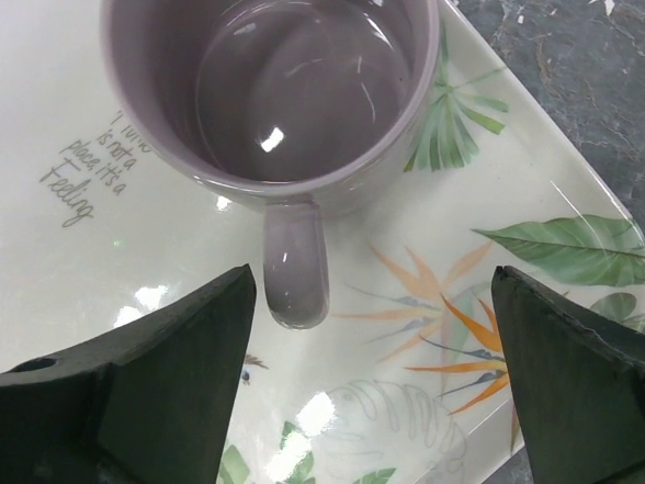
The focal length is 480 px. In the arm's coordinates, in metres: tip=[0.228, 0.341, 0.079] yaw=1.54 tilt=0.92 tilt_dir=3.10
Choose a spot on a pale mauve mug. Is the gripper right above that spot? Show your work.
Pale mauve mug: pixel (276, 78)
Spot straight below the gripper: (370, 263)
Gap right in the image ≈ -0.038 m
Gap up in the image ≈ 0.076 m
Image right, in the arm's axes = (cos(yaw), sin(yaw)) = (cos(1.54), sin(1.54)) = (0.031, 1.000)
Image up, in the arm's axes = (-sin(yaw), cos(yaw)) = (-1.000, 0.031)
Move = gap right × image right + gap up × image up = -0.038 × (0.031, 1.000) + 0.076 × (-1.000, 0.031) = (-0.077, -0.036) m
Target = tip + move = (0.228, 0.341) + (-0.077, -0.036) = (0.151, 0.305) m
Length of the move = √((-0.077)² + (-0.036)²) = 0.085 m
Lined up (within 0.02 m)? 0.085 ≥ 0.02, so no
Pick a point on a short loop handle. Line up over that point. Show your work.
Short loop handle: pixel (295, 265)
Spot straight below the gripper: (370, 263)
Gap right in the image ≈ -0.022 m
Gap up in the image ≈ 0.004 m
Image right, in the arm's axes = (cos(yaw), sin(yaw)) = (cos(1.54), sin(1.54)) = (0.031, 1.000)
Image up, in the arm's axes = (-sin(yaw), cos(yaw)) = (-1.000, 0.031)
Move = gap right × image right + gap up × image up = -0.022 × (0.031, 1.000) + 0.004 × (-1.000, 0.031) = (-0.005, -0.022) m
Target = tip + move = (0.228, 0.341) + (-0.005, -0.022) = (0.223, 0.319) m
Length of the move = √((-0.005)² + (-0.022)²) = 0.023 m
Lined up before the move (within 0.02 m)? 0.023 ≥ 0.02, so no
